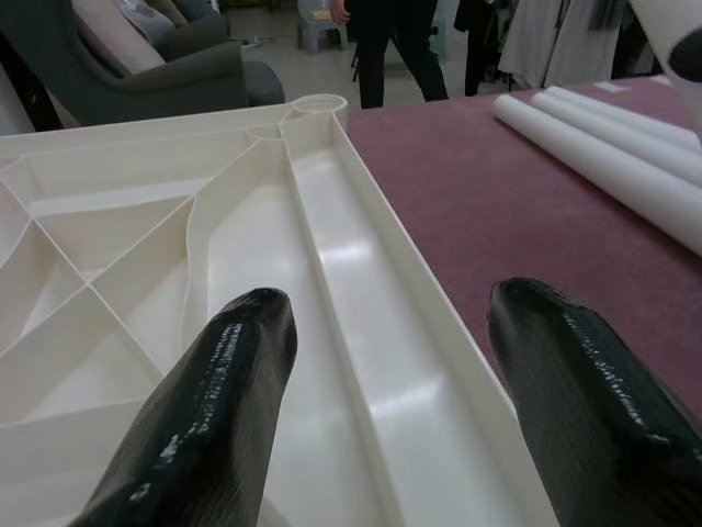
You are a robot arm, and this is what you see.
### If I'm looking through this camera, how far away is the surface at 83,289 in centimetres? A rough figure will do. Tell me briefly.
About 20 cm from the camera.

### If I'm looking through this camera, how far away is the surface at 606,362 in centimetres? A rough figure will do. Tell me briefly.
About 6 cm from the camera.

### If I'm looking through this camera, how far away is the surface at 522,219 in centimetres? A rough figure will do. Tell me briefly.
About 30 cm from the camera.

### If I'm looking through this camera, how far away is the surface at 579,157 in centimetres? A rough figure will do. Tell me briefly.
About 35 cm from the camera.

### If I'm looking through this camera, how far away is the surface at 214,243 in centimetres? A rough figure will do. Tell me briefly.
About 28 cm from the camera.

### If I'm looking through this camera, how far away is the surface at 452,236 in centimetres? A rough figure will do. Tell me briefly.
About 29 cm from the camera.

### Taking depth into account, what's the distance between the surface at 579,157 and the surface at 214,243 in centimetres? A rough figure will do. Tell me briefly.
Looks like 28 cm.

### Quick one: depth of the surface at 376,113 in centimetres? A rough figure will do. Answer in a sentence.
The surface at 376,113 sits about 50 cm away.

